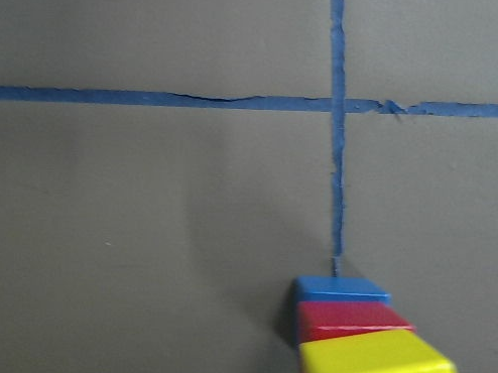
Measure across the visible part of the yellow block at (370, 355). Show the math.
Physical span ≈ 5.9 cm
Endpoints: (301, 355), (443, 355)
Apparent span = 443 - 301 = 142 px
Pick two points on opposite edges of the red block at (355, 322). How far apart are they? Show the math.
Physical span ≈ 5.5 cm
Endpoints: (298, 322), (407, 322)
Apparent span = 407 - 298 = 109 px
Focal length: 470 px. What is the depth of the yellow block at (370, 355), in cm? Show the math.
Depth = focal length · physical span / apparent span = 470 · 5.9 / 142 = 19.5 cm
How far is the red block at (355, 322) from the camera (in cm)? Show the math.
Depth = focal length · physical span / apparent span = 470 · 5.5 / 109 = 23.7 cm
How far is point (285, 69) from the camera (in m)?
0.333
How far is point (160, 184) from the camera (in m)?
0.322
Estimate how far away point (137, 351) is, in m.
0.311
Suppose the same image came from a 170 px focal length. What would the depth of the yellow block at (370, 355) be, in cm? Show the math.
Depth = focal length · physical span / apparent span = 170 · 5.9 / 142 = 7.1 cm
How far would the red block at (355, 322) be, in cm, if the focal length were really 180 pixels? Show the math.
Depth = focal length · physical span / apparent span = 180 · 5.5 / 109 = 9.1 cm
